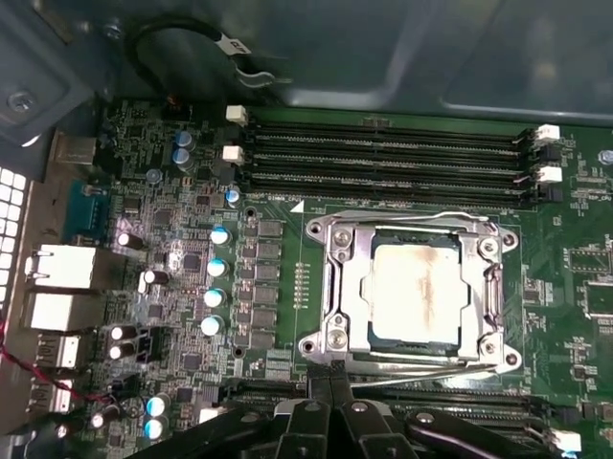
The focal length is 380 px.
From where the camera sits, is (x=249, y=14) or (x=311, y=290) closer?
(x=249, y=14)

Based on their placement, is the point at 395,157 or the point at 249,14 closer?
the point at 249,14

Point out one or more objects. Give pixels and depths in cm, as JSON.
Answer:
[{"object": "closed cpu cover", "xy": [356, 288], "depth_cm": 17.3}]

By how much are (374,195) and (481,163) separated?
5.5cm

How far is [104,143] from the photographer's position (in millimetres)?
184

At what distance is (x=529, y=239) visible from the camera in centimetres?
18.4

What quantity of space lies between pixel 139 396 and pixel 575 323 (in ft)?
0.67

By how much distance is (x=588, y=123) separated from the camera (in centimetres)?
19.4

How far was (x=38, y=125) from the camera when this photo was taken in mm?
137

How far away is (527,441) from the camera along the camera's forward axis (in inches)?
6.43

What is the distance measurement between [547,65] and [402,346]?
134 mm

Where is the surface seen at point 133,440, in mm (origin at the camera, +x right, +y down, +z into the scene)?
(-76, 92, 168)

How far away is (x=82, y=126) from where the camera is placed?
0.577 feet

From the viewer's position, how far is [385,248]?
17.5 centimetres

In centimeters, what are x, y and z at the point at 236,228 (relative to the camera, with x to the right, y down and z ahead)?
(-3.3, -0.3, 18.4)

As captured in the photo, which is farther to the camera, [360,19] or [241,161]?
[241,161]

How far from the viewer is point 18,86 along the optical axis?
0.12m

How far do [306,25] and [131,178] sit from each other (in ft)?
0.36
